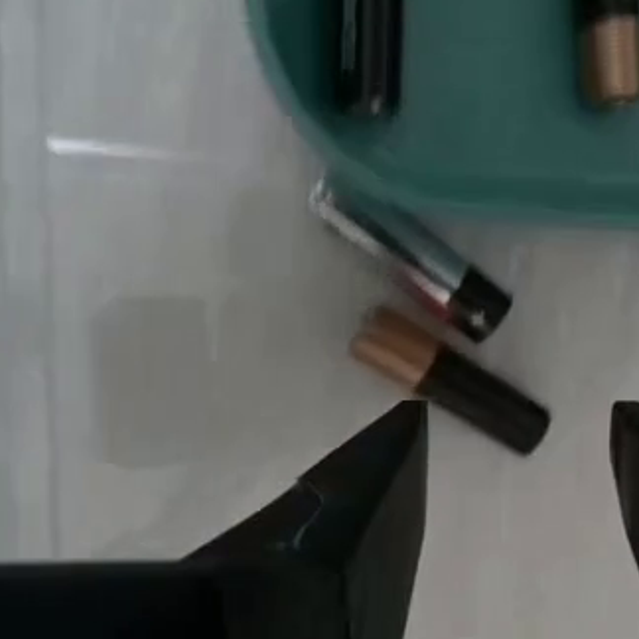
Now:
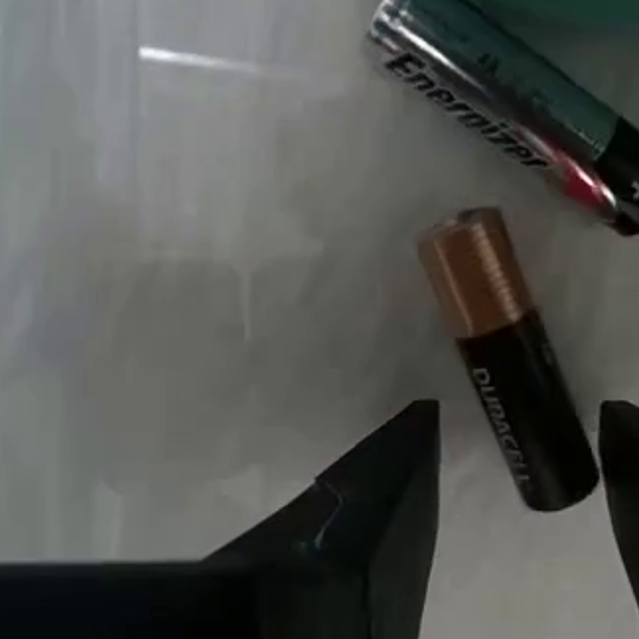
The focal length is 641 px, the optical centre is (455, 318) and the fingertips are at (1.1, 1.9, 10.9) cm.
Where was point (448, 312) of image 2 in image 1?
[384, 373]
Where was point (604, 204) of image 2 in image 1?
[460, 321]
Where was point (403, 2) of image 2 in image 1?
[326, 195]
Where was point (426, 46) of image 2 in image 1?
[343, 226]
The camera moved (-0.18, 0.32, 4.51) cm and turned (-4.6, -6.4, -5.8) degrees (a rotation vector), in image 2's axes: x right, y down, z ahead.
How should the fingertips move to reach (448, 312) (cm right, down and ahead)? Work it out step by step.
In image 1: (384, 373)
Lens distortion: too large to triangulate
Depth ≈ 9.9 cm
Right of the camera = (x − centre x) × depth ÷ focal length = (448 − 455) × 9.9 ÷ 641 = -0.1 cm
Down from the camera = (y − centre y) × depth ÷ focal length = (312 − 318) × 9.9 ÷ 641 = -0.1 cm
Offset = (right, down, depth) − fingertips = (-0.1, -0.1, 9.9) − (1.1, 1.9, 10.9) = (-1.2, -2.0, -1.0) cm
Is that point where the fingertips would close? no
